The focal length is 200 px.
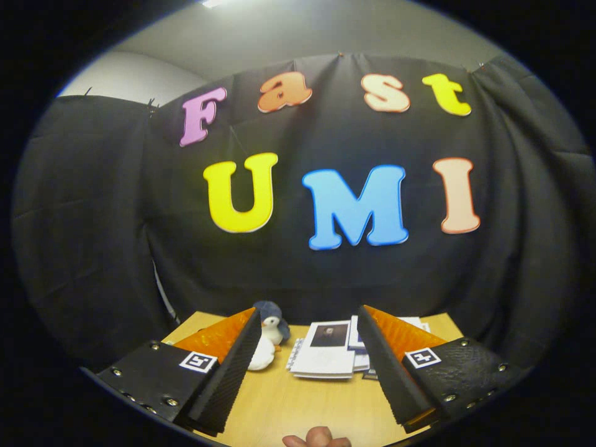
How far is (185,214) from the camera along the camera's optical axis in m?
0.89

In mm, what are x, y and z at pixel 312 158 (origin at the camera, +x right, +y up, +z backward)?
(50, 272, -700)

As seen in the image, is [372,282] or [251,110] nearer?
[372,282]

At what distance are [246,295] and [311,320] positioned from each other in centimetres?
30.7

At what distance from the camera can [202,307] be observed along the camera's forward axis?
0.92m

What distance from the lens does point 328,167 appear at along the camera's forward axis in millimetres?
687

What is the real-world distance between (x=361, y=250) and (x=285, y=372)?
538mm

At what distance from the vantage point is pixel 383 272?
66.1cm

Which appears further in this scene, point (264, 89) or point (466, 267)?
point (264, 89)

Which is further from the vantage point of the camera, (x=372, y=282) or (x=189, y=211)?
(x=189, y=211)

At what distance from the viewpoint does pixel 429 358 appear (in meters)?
0.06

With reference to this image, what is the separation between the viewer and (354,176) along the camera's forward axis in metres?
0.67

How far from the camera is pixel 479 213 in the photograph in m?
0.54

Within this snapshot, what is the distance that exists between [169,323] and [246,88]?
5.345 feet

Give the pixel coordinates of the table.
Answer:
(302, 403)

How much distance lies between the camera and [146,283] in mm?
922

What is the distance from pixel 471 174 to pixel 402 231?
0.39 m

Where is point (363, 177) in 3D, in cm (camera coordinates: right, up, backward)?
(22.2, 18.1, -65.7)
